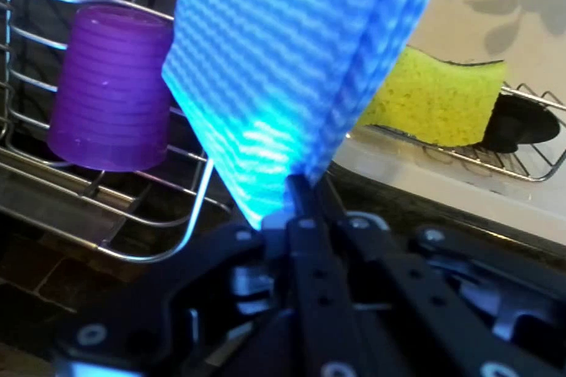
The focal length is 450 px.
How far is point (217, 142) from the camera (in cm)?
18.4
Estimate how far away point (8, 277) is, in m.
0.379
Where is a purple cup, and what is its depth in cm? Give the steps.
Pixel: (111, 106)
Edges: (59, 78), (170, 99)
Apparent size = sqrt((170 - 59)^2 + (99 - 78)^2) = 113 px
Physical size: about 6.5 cm
Distance from the camera = focal length * physical size / apparent size = 450 * 6.5 / 113 = 25.9 cm
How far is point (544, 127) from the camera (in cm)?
39.2
